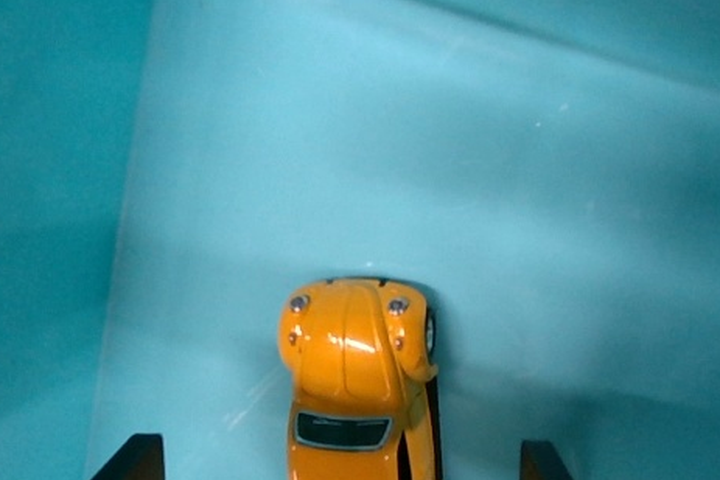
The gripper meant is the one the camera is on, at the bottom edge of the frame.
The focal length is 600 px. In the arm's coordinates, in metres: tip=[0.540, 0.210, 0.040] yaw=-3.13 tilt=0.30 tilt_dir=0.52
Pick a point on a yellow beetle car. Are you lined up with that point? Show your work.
Yellow beetle car: pixel (358, 443)
Spot straight below the gripper: (353, 455)
Offset right in the picture ~ 0.001 m
Offset up in the picture ~ 0.003 m
Picture right, in the arm's axes = (cos(yaw), sin(yaw)) = (cos(-3.13), sin(-3.13)) = (-1.000, -0.012)
Picture up, in the arm's axes = (-sin(yaw), cos(yaw)) = (0.012, -1.000)
Move = offset right * picture right + offset up * picture up = 0.001 * (-1.000, -0.012) + 0.003 * (0.012, -1.000) = (-0.001, -0.003) m
Goal = tip + move = (0.540, 0.210) + (-0.001, -0.003) = (0.539, 0.207) m
Distance to move = sqrt((-0.001)**2 + (-0.003)**2) = 0.003 m
Lined up (within 0.02 m)? 0.003 < 0.02, so yes
